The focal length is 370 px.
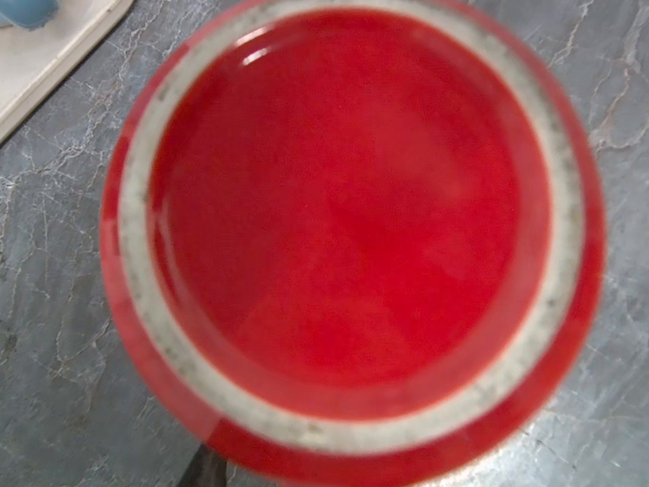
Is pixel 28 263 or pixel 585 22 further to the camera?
pixel 585 22

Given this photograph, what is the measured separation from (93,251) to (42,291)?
1.00 inches

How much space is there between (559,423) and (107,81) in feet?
0.712

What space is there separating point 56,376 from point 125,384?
1.14 inches

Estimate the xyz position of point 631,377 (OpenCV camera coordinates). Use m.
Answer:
(0.101, 0.042, 0.136)

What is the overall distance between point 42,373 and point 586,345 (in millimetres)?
200

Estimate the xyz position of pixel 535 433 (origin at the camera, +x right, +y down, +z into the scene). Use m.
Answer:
(0.069, 0.059, 0.132)

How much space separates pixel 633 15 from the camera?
0.531 ft

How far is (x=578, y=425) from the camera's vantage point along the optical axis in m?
0.132

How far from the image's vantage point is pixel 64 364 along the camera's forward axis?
133 mm

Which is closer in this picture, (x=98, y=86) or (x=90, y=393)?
(x=90, y=393)

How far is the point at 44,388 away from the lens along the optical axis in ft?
0.430

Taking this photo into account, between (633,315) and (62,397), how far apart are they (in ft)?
0.684

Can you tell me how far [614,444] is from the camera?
0.132 metres

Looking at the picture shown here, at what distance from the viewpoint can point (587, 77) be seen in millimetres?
157

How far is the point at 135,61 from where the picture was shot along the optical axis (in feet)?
0.517

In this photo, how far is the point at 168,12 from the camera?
0.162 m

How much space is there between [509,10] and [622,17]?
0.043 meters

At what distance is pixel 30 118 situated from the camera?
0.152 metres

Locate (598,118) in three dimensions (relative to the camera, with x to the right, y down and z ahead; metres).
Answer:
(0.103, -0.045, 0.153)

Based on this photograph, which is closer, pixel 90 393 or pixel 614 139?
pixel 90 393
